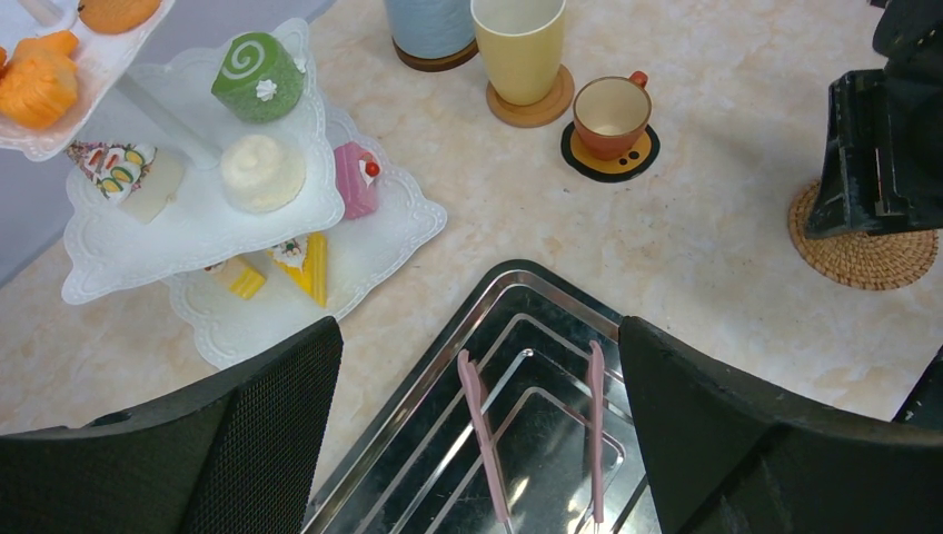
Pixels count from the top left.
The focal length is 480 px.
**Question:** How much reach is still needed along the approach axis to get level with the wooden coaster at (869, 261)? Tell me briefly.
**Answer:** The approach-axis offset between the TCP and the wooden coaster at (869, 261) is 16.9cm.

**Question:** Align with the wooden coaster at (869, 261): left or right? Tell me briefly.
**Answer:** With respect to the fingers, the wooden coaster at (869, 261) is located on the right.

